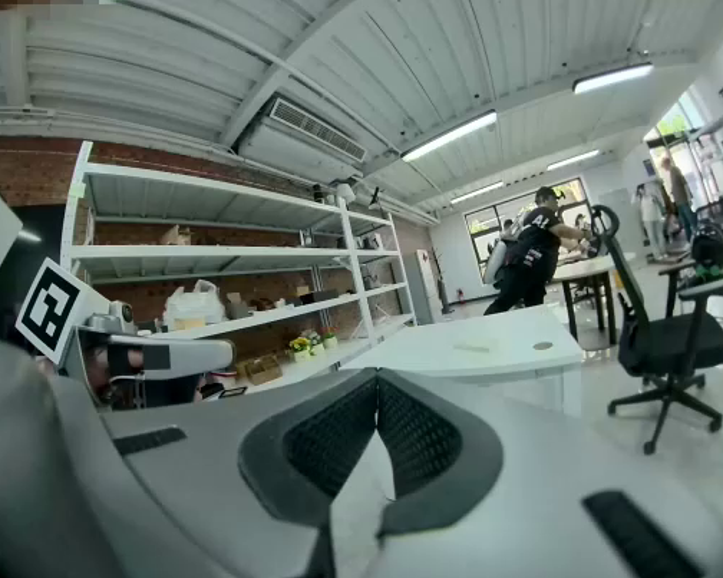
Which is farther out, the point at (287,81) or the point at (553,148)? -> The point at (553,148).
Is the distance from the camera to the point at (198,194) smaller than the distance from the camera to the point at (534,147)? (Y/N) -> Y.
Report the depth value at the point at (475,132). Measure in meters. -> 2.46 m.
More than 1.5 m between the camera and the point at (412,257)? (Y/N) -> Y.
